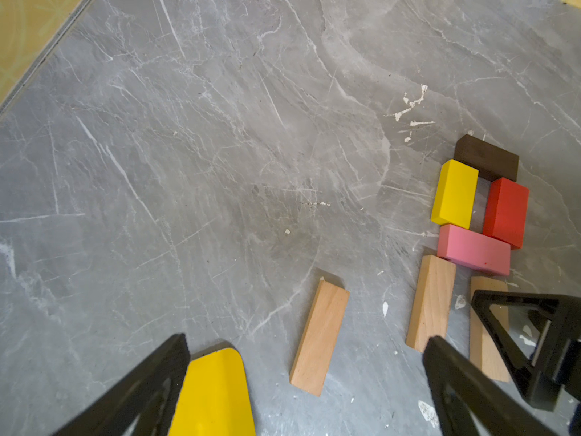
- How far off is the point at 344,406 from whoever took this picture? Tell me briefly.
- 19.5 cm.
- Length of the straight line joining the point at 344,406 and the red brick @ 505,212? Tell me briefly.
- Roughly 22.1 cm.
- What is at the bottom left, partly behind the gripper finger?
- A flat yellow object with rounded corners
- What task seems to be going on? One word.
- Building
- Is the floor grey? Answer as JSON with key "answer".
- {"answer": "yes"}
